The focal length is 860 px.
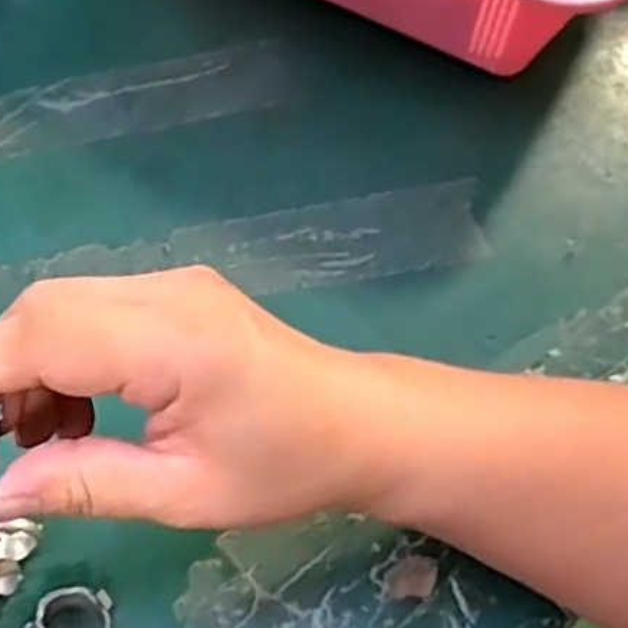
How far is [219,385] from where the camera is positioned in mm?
217

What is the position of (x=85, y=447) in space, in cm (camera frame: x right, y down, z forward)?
(-6.0, 3.5, 22.5)

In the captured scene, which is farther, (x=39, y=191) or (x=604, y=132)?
(x=604, y=132)

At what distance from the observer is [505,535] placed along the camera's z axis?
0.271 meters

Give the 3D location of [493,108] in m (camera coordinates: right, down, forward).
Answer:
(0.089, -0.104, 0.443)

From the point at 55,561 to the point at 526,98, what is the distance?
31.9 cm

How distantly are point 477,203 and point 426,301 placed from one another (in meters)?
0.060

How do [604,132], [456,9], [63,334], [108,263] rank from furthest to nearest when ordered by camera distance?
[604,132] → [456,9] → [108,263] → [63,334]

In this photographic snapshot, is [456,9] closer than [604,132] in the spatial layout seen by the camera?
Yes

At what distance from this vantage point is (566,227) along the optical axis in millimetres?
412

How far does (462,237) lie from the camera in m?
0.402

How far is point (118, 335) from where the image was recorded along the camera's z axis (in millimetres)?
208

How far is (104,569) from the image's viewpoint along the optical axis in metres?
0.308

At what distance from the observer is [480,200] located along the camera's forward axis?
0.413 meters

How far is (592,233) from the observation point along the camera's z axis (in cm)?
41.4

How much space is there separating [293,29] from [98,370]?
308 millimetres

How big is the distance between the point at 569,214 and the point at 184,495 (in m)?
0.259

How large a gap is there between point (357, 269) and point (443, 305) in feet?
0.131

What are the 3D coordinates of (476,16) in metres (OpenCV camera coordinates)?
(0.075, -0.139, 0.407)

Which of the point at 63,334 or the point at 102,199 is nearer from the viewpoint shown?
the point at 63,334

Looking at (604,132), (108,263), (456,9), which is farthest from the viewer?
(604,132)

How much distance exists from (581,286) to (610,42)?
156mm

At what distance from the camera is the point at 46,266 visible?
0.365 m
